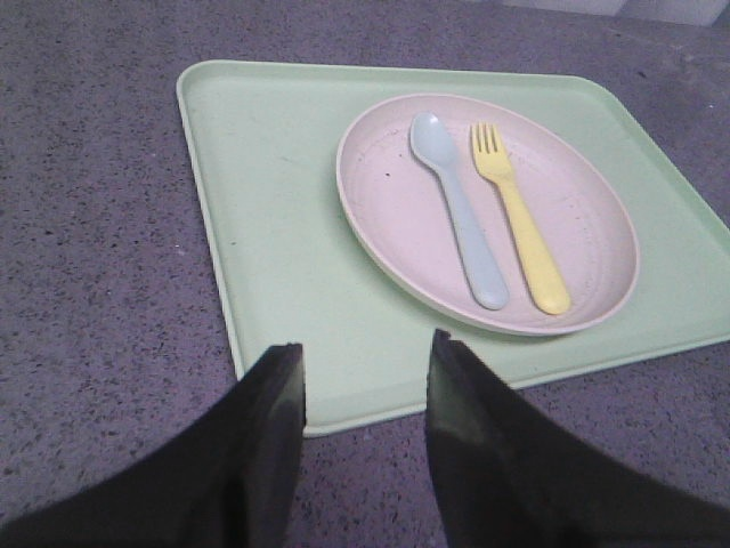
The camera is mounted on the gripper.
- Please identify which of the yellow fork at [518, 217] and point [317, 509] is nearest the camera.
(A) the yellow fork at [518, 217] (B) point [317, 509]
- B
- Depth of the light-green tray at [264, 206] from the viewer?
(A) 7.5cm (B) 3.6cm (C) 32.9cm (D) 15.7cm
- C
- Of point [259, 340] and the plate at [387, 206], which sits deeper in the scene?
(A) point [259, 340] (B) the plate at [387, 206]
- B
- Estimate, in the real 3D scene, the distance from the pale blue-grey spoon at [456, 206] to the light-green tray at [264, 206].
(A) 12.1cm (B) 26.1cm
- A
- depth of point [615, 139] relative to point [492, 136], how much more
(A) 7.2cm (B) 4.2cm
- A
- Give me the direct distance from point [615, 139] to the yellow fork at [518, 217].
(A) 8.9cm (B) 17.9cm (C) 36.1cm
- B
- Roughly how far is point [698, 283] from the plate at [387, 206] in the actual scene?
(A) 22.7cm (B) 59.8cm (C) 36.8cm
- A
- Figure out the depth difference between point [698, 283] and the closer point [526, 464]
(A) 32.0cm (B) 18.6cm
- A
